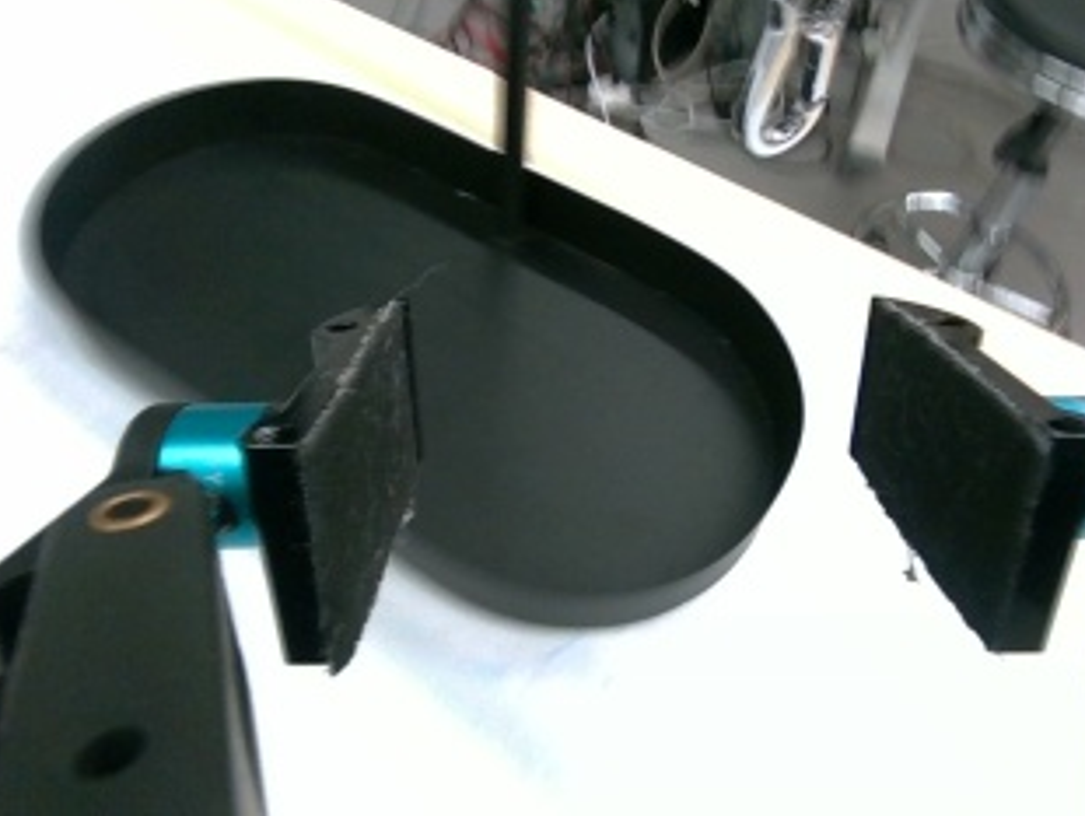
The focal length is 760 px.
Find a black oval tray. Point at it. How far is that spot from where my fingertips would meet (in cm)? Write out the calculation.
Where the fingertips would meet: pixel (636, 439), depth: about 11.2 cm
Black oval tray: pixel (271, 204), depth: about 33.3 cm
Ahead = object depth - fingertip depth = 33.3 - 11.2 = 22.1 cm
Right of the fingertips: about -14.2 cm
Down from the fingertips: about -9.0 cm
Distance = sqrt(ahead^2 + right^2 + down^2) = sqrt(22.1^2 + (-14.2)^2 + (-9.0)^2) = 27.8 cm
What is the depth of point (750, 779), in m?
0.212
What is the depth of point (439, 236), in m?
0.330
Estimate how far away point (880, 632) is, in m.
0.242
